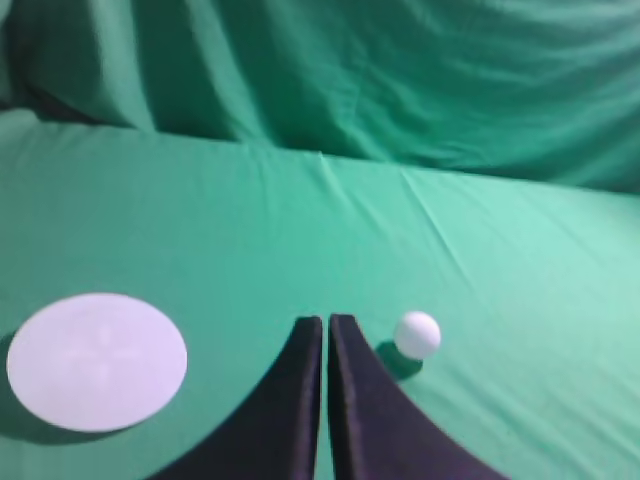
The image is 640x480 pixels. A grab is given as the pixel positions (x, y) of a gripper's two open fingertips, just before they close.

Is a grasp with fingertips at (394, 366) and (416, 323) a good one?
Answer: Yes

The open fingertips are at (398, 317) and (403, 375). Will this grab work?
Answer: Yes

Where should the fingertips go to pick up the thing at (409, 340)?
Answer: [[382, 341], [440, 357]]

